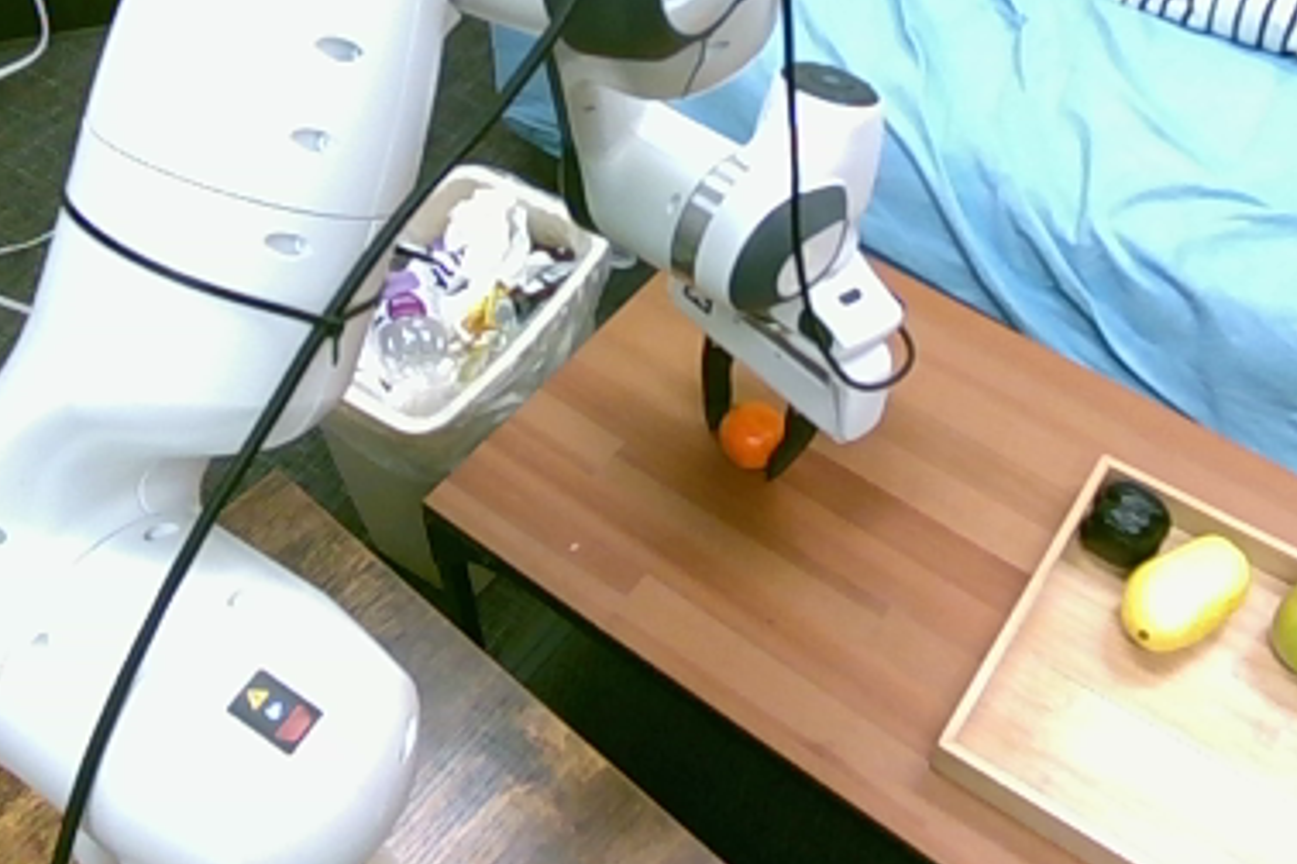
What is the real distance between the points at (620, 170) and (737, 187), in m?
0.078
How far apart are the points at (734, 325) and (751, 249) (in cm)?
21.3
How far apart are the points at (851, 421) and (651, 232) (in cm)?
21.9
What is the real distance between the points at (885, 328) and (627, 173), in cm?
22.3
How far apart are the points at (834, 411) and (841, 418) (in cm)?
0.9
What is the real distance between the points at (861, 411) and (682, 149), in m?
0.243
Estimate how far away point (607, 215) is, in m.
0.890
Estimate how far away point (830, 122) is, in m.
0.873
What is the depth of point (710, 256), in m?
0.853
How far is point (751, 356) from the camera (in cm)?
103.8
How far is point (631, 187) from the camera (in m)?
0.874
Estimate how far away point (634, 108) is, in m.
0.849
